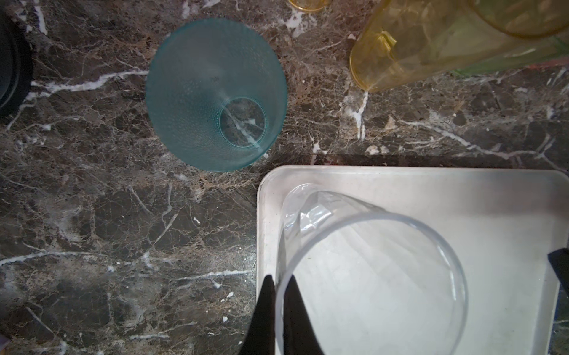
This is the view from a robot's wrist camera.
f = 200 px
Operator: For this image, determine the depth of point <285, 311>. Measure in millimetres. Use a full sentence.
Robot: From the lens, point <285, 311> is about 71 mm away.
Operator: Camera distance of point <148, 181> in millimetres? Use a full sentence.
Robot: The camera sees point <148, 181> at a depth of 229 mm.
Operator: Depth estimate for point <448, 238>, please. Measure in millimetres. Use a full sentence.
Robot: From the look of it, point <448, 238> is 250 mm from the camera.
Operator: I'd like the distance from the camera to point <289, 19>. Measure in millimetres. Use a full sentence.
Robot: The camera sees point <289, 19> at a depth of 218 mm.
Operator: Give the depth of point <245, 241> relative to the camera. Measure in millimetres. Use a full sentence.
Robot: The estimated depth of point <245, 241> from the camera is 241 mm.
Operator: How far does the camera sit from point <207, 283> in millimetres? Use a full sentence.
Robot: Point <207, 283> lies at roughly 244 mm from the camera.
